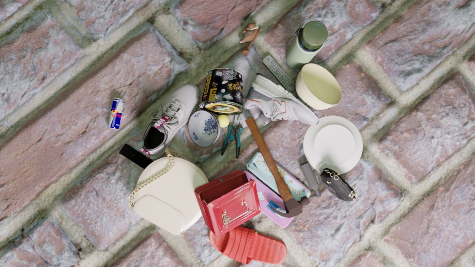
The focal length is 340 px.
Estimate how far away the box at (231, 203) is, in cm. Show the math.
Edge pixels: (201, 213), (256, 189)
Real size across the view ≈ 17.0 cm
Size in the image = √((256 − 201)² + (213 − 189)²) = 60 px
Depth = focal length × real size / size in the image = 340 × 17.0 / 60 = 96.3 cm
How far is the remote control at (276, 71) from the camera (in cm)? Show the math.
Edge pixels: (265, 56), (293, 90)
Real size across the view ≈ 13.8 cm
Size in the image = √((293 − 265)² + (90 − 56)²) = 44 px
Depth = focal length × real size / size in the image = 340 × 13.8 / 44 = 106.6 cm
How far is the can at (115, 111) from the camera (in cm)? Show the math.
Edge pixels: (119, 98), (113, 128)
Real size across the view ≈ 9.5 cm
Size in the image = √((119 − 113)² + (128 − 98)²) = 31 px
Depth = focal length × real size / size in the image = 340 × 9.5 / 31 = 104.2 cm
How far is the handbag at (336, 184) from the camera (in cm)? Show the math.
Edge pixels: (322, 170), (352, 200)
Real size across the view ≈ 13.0 cm
Size in the image = √((352 − 322)² + (200 − 170)²) = 42 px
Depth = focal length × real size / size in the image = 340 × 13.0 / 42 = 105.2 cm
